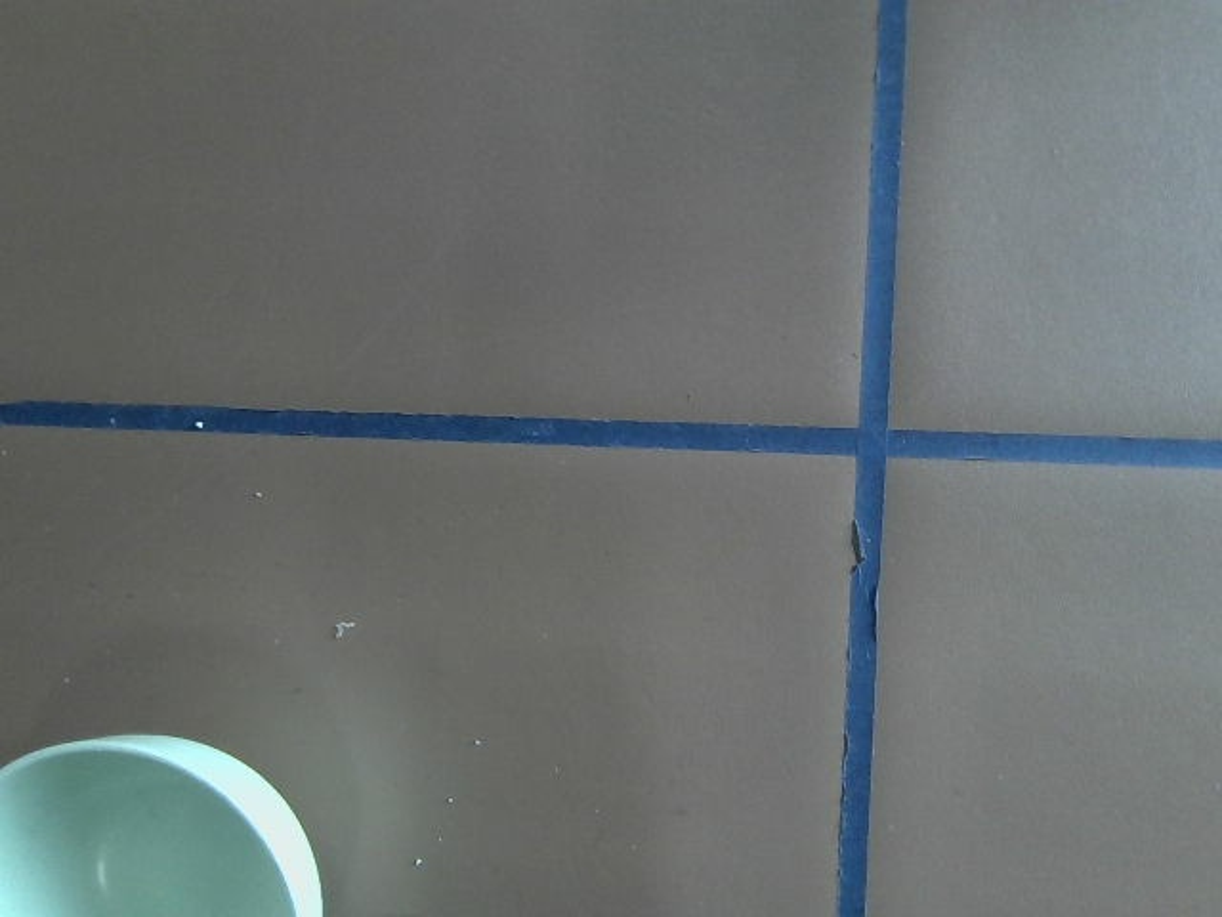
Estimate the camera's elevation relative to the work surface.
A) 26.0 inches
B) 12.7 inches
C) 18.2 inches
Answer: B
